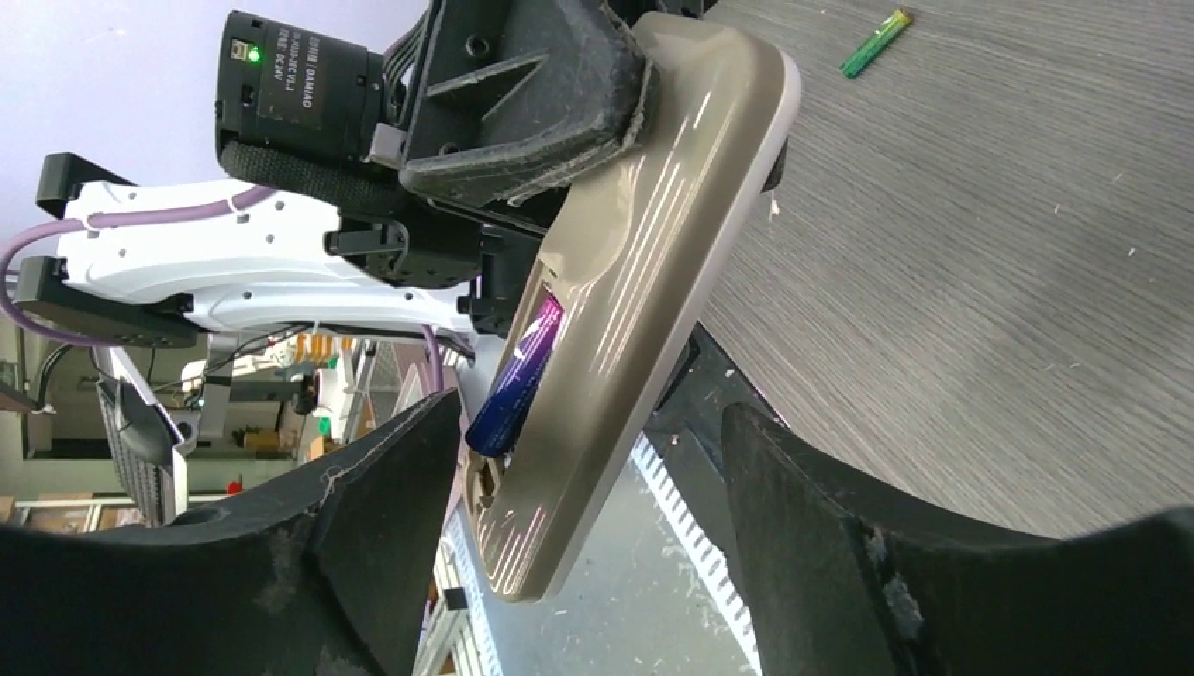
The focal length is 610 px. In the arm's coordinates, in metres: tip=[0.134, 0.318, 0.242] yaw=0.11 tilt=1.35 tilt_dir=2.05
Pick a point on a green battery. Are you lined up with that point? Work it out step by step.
Green battery: pixel (852, 69)
Where the gripper would land, going straight down: (587, 408)
Offset right in the image: about -0.050 m, ignoring height (the point only appears right of the landing spot because of the viewpoint)
Offset up in the image: about 0.226 m
Image right, in the arm's axes = (cos(yaw), sin(yaw)) = (cos(0.11), sin(0.11)) = (0.994, 0.110)
Image up, in the arm's axes = (-sin(yaw), cos(yaw)) = (-0.110, 0.994)
Move = offset right * image right + offset up * image up = -0.050 * (0.994, 0.110) + 0.226 * (-0.110, 0.994) = (-0.075, 0.219) m
New position = tip + move = (0.134, 0.318) + (-0.075, 0.219) = (0.059, 0.537) m
Distance to move = sqrt((-0.075)^2 + 0.219^2) = 0.231 m
Lined up (within 0.02 m)? 0.231 >= 0.02, so no
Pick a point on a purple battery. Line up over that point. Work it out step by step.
Purple battery: pixel (494, 428)
Where the gripper would land, going straight down: (587, 408)
Offset right in the image: about -0.007 m
Offset up in the image: about -0.005 m
Image right, in the arm's axes = (cos(yaw), sin(yaw)) = (cos(0.11), sin(0.11)) = (0.994, 0.110)
Image up, in the arm's axes = (-sin(yaw), cos(yaw)) = (-0.110, 0.994)
Move = offset right * image right + offset up * image up = -0.007 * (0.994, 0.110) + (-0.005) * (-0.110, 0.994) = (-0.006, -0.006) m
New position = tip + move = (0.134, 0.318) + (-0.006, -0.006) = (0.128, 0.312) m
Distance to move = sqrt((-0.006)^2 + (-0.006)^2) = 0.008 m
Lined up to begin with (within 0.02 m)? 0.008 < 0.02, so yes
